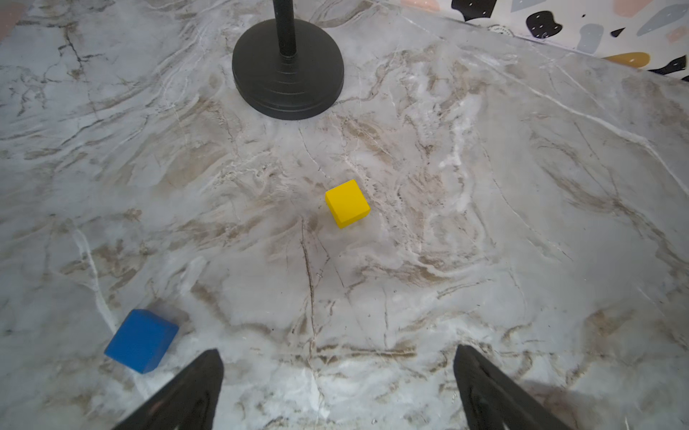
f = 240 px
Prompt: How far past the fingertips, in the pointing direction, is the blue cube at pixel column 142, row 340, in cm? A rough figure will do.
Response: 6cm

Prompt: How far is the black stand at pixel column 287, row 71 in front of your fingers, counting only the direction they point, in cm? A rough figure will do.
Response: 22cm

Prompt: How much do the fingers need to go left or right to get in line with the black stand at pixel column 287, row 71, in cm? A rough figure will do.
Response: left: 5cm

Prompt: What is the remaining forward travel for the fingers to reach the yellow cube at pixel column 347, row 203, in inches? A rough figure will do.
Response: 5in

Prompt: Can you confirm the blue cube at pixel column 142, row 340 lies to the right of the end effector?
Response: no

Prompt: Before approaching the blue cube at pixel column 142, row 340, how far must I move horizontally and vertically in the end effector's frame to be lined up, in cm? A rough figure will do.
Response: left: 13cm / down: 5cm

